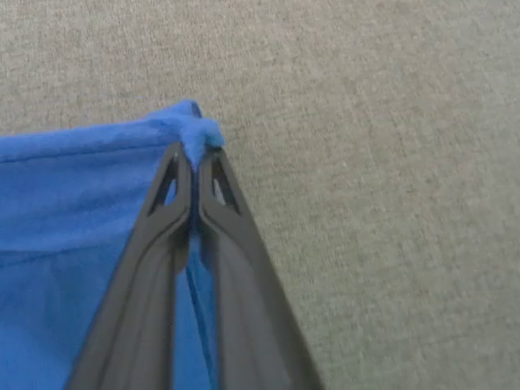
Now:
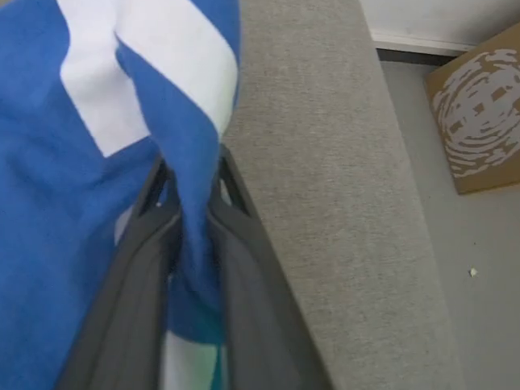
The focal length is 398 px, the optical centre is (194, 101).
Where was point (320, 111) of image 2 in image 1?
out of view
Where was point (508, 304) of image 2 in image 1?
out of view
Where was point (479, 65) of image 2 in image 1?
out of view
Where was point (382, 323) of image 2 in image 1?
out of view
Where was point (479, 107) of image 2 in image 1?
out of view
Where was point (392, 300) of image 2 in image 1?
out of view
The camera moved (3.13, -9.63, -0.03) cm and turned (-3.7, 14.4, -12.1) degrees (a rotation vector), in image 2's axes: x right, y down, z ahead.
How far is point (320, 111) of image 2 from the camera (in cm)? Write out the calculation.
Same point in image 1: out of view, so can't triangulate
Estimated depth ≈ 26.2 cm
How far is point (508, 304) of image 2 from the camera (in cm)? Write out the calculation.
Same point in image 1: out of view, so can't triangulate
Estimated depth ≈ 64.0 cm
